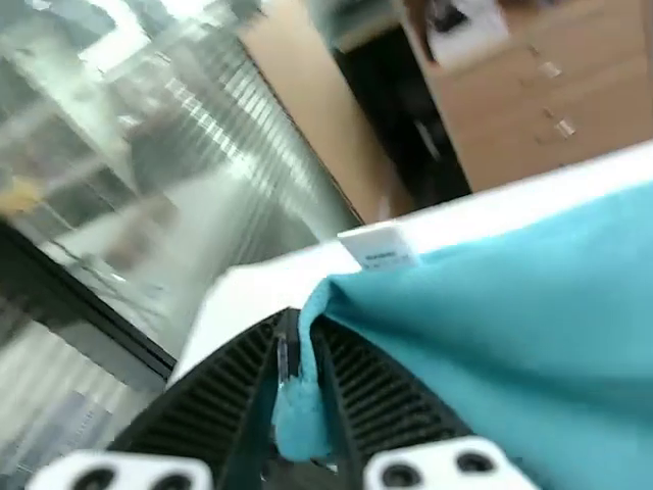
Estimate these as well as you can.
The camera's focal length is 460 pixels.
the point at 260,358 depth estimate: 0.107 m
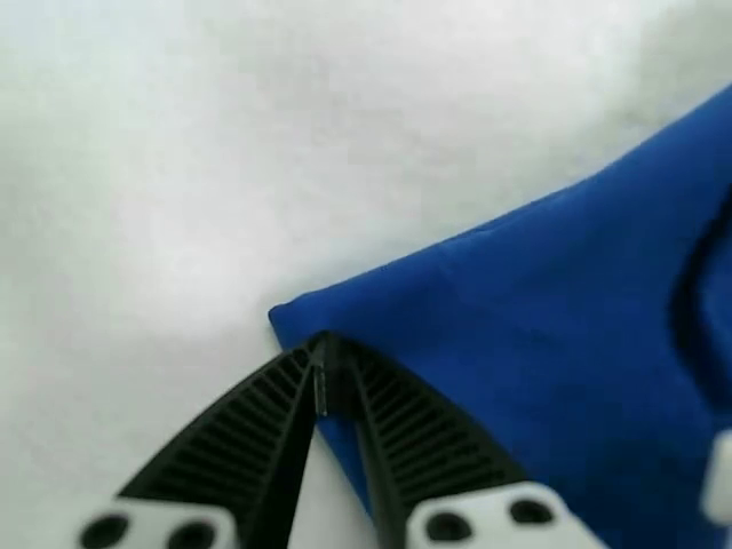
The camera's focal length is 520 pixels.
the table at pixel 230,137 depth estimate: 0.141 m
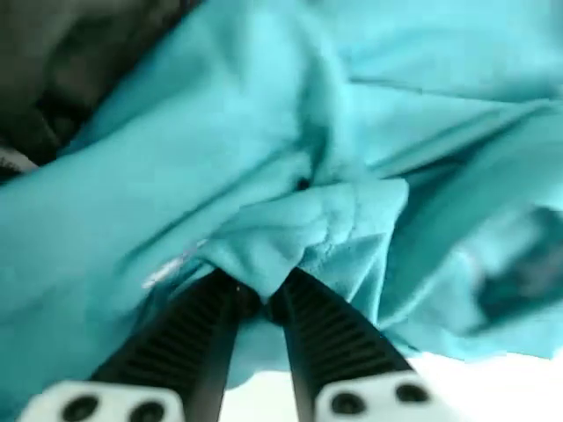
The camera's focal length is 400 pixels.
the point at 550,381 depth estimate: 0.185 m
